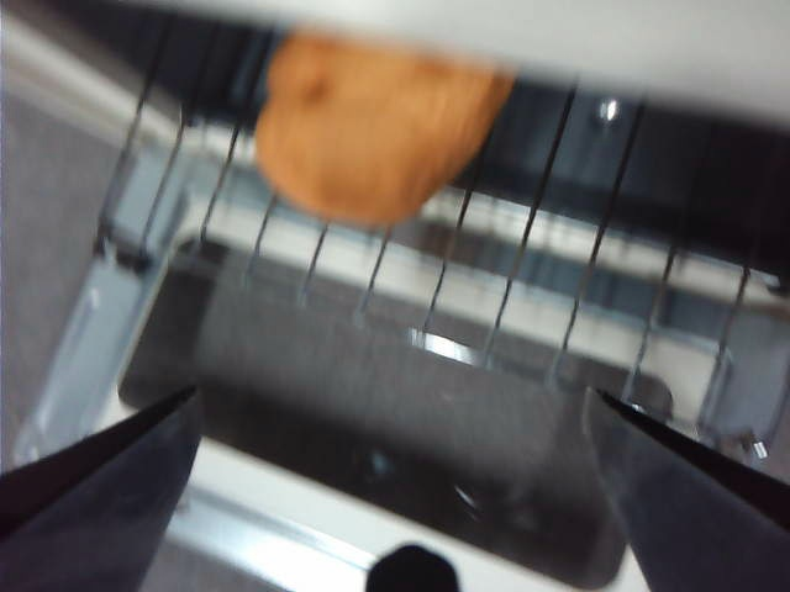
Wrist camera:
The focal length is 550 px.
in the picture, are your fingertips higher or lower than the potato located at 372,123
lower
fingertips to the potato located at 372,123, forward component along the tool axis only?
3.0 centimeters
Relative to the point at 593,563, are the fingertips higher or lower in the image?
higher
